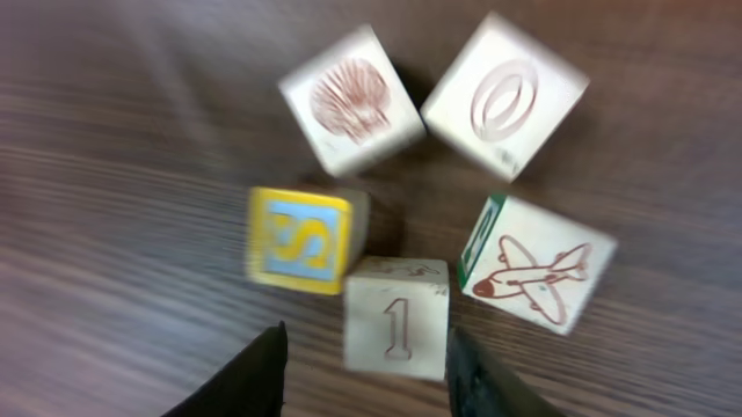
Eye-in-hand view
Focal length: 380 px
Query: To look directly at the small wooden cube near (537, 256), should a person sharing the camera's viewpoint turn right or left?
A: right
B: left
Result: A
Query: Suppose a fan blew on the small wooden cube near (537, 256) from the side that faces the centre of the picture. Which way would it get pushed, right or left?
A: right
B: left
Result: A
